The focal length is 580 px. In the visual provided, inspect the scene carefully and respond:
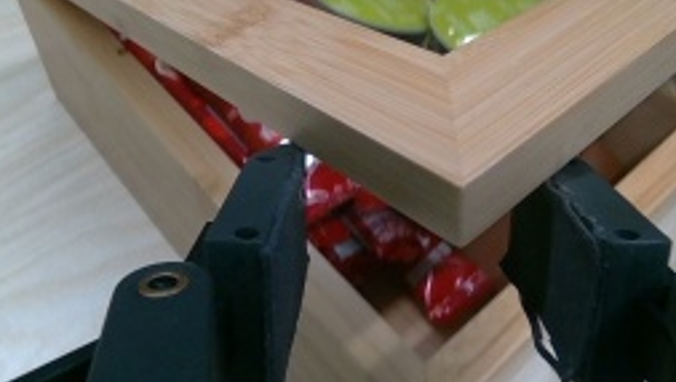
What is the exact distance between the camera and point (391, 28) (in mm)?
205

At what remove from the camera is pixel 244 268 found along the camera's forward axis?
73 mm

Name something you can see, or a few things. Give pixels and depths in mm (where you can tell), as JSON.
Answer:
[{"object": "tea box", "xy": [105, 124]}, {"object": "lid", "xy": [466, 94], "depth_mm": 87}]

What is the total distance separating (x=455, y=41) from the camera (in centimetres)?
19.6

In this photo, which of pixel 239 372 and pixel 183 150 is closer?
pixel 239 372

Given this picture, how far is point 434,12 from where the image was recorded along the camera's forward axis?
0.693 ft

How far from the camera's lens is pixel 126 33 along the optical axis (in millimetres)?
152

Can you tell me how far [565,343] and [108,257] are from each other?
19.1 cm

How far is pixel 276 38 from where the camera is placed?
0.110 m

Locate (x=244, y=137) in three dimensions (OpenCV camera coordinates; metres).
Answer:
(-0.032, -0.018, 0.199)

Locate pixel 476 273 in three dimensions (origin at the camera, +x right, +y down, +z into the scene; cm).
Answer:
(5.0, 3.0, 20.7)

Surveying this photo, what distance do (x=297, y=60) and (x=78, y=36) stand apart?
128 mm

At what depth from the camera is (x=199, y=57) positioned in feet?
0.384

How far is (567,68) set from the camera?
89 millimetres

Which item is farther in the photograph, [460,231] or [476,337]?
[476,337]

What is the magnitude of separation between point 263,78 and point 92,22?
0.132 m

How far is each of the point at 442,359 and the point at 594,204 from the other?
6.7cm

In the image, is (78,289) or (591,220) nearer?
(591,220)
